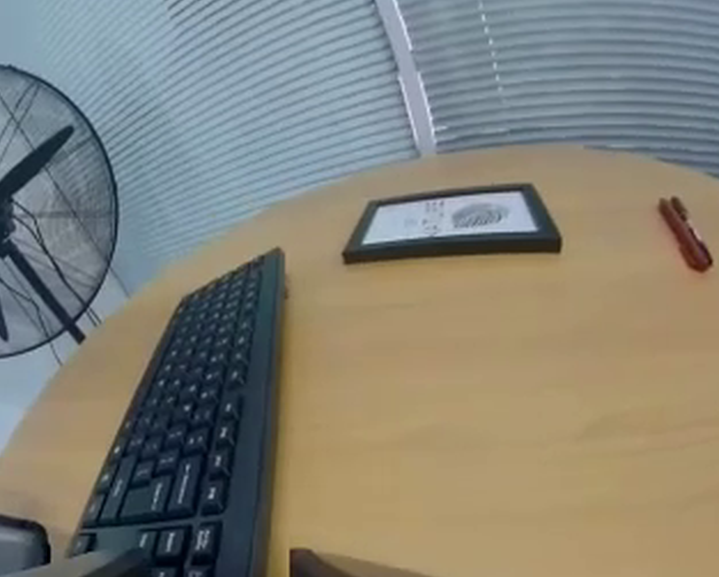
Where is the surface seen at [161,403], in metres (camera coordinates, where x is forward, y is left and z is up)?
(0.193, 0.127, -0.073)

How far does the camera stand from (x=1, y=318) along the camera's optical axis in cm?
56.1

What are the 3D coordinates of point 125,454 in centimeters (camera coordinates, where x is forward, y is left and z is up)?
(16.2, 13.9, -9.9)

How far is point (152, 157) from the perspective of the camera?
0.814m

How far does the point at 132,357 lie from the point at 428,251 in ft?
1.080

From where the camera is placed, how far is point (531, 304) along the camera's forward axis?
0.267 metres

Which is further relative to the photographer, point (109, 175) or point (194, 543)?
point (109, 175)

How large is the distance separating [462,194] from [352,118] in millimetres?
395

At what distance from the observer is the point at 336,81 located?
2.327 ft

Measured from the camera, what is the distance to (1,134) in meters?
0.516

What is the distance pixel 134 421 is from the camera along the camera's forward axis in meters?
0.185

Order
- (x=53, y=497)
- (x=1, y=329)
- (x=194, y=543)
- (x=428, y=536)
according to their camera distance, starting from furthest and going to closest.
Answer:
(x=1, y=329), (x=53, y=497), (x=428, y=536), (x=194, y=543)

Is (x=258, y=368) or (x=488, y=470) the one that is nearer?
(x=488, y=470)

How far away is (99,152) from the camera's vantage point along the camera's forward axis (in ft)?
2.201

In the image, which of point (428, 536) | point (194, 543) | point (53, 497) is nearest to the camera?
point (194, 543)

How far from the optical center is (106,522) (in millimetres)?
119

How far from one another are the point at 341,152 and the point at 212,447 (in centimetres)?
73.8

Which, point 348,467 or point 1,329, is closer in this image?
point 348,467

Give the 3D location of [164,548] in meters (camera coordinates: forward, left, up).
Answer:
(0.105, 0.077, -0.112)

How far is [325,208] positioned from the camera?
0.579m

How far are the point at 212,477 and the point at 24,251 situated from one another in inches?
36.65

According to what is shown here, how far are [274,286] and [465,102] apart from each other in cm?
61.2

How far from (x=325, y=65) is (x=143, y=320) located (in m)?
0.613
